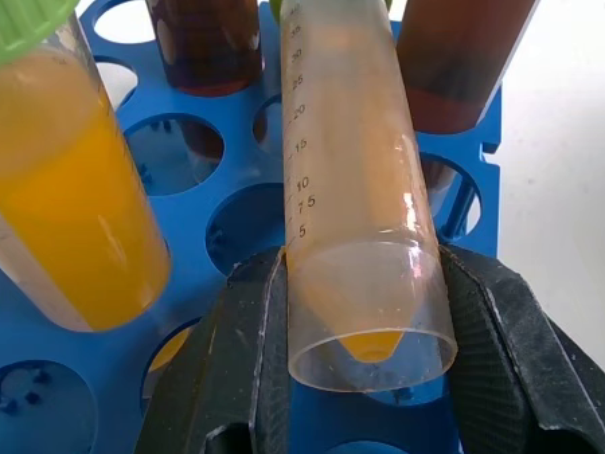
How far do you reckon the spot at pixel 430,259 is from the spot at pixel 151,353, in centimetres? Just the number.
5.9
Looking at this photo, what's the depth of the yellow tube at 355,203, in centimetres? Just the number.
9.0
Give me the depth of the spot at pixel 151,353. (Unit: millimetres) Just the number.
108
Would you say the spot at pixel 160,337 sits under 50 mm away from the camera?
no
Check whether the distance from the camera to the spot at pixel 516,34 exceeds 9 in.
no
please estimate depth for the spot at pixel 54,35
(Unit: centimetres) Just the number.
7.0
